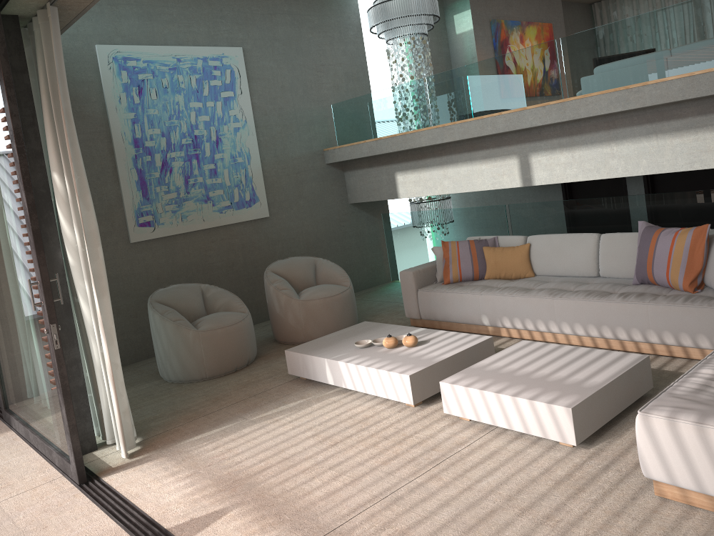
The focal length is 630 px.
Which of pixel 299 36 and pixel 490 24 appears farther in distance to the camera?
pixel 490 24

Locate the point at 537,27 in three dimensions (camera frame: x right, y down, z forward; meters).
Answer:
(3.07, -4.09, 10.44)

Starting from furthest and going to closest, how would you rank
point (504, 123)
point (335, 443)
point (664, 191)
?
point (664, 191) → point (504, 123) → point (335, 443)

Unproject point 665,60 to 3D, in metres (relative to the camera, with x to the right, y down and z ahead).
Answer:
(2.51, -1.68, 5.01)

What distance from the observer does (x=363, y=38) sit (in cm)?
879

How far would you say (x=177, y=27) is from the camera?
6.83 m

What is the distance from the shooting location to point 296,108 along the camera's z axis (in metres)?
7.90

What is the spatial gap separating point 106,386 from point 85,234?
3.35ft

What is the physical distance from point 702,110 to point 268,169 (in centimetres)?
470

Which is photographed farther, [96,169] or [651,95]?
[96,169]

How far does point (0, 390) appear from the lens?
531 cm

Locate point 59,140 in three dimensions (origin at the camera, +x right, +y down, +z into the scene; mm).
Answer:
(-1912, -818, 4000)

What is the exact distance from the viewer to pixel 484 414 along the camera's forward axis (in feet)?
12.3

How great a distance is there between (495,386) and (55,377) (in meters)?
2.62

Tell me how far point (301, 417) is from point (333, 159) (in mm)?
4385

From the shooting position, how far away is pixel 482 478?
3.26 meters

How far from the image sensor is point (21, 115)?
4.04 m

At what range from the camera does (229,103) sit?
7.25 metres

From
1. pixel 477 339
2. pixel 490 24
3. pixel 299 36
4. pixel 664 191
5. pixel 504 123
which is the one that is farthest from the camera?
pixel 490 24

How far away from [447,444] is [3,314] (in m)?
3.40

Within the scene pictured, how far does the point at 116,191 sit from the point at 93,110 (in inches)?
33.3

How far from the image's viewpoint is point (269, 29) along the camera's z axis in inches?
300

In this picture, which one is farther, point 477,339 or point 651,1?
point 651,1
